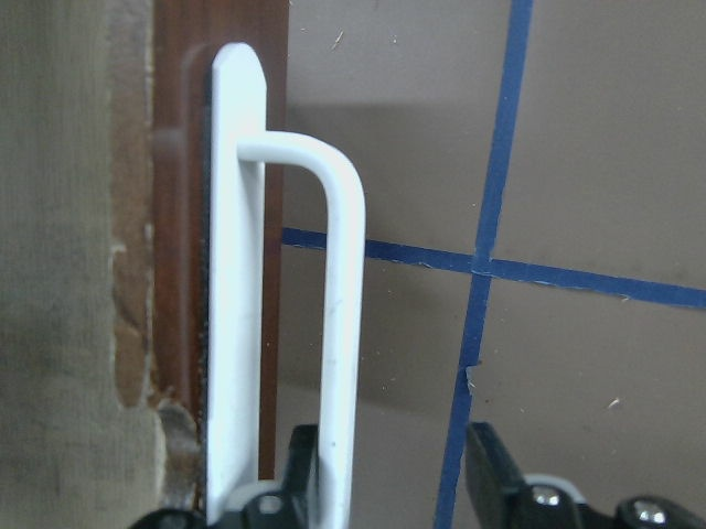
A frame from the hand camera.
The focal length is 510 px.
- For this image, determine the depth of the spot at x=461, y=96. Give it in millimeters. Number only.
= 258
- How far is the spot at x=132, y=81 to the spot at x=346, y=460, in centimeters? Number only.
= 10.6
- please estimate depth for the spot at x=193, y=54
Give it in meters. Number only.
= 0.117
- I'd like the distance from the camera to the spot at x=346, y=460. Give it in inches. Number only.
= 5.4
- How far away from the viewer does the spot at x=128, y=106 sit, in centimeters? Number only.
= 11.1
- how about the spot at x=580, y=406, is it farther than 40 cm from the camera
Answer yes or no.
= no
